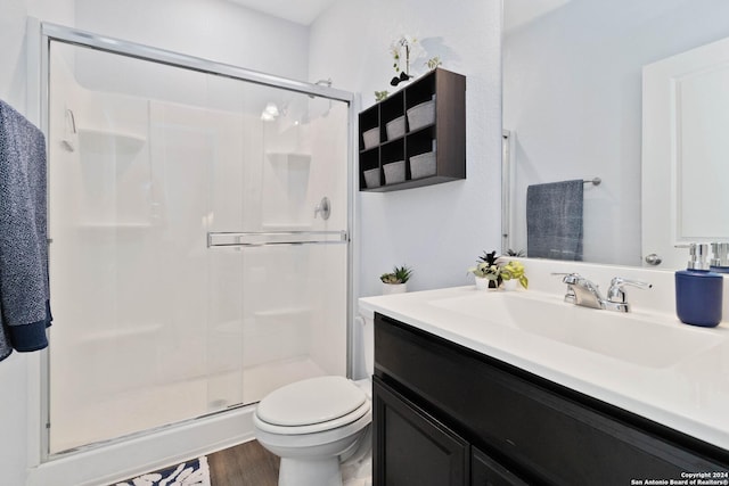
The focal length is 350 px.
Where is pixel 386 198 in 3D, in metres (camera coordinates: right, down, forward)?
(0.12, -0.24, 1.86)

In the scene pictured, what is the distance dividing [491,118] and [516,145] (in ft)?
0.48

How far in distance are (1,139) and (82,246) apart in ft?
3.15

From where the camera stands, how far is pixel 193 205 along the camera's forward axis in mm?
1839

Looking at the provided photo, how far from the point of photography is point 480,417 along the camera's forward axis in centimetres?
67

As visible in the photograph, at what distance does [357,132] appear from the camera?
213 centimetres

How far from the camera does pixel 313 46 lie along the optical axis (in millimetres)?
2676

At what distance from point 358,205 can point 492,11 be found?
1167 mm

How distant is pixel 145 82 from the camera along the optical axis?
1.74 meters

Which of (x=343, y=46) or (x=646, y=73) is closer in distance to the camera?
(x=646, y=73)

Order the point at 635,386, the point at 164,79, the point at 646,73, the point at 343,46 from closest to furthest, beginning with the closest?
1. the point at 635,386
2. the point at 646,73
3. the point at 164,79
4. the point at 343,46

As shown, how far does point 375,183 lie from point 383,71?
668 mm

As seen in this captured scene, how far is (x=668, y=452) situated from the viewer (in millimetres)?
423

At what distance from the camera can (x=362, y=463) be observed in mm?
1457

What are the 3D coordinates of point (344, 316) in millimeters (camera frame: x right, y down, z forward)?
(-123, 458, 2152)

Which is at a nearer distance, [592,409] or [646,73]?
[592,409]

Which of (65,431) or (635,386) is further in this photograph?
(65,431)

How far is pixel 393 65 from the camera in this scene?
5.75 feet

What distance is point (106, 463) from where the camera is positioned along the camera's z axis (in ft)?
4.83

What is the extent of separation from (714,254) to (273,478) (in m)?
1.68

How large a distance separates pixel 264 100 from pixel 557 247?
64.5 inches

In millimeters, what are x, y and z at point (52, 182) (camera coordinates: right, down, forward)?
(-1272, -246, 1421)

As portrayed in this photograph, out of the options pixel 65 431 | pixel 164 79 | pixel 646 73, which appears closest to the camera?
pixel 646 73
